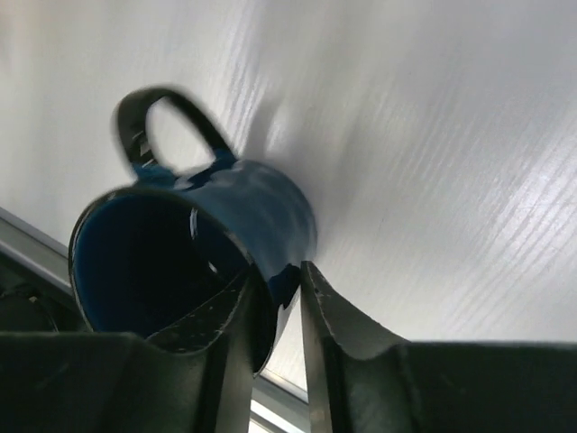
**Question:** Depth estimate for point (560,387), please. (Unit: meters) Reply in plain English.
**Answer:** The distance from the camera to point (560,387) comes out to 0.031 meters.

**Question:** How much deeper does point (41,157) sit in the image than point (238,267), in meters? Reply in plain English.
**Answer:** Seen from the camera, point (41,157) lies further off than point (238,267) by about 0.069 meters.

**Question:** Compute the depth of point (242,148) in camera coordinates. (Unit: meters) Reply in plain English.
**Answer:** The distance from the camera to point (242,148) is 0.193 meters.

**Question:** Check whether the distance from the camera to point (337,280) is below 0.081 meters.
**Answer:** nope

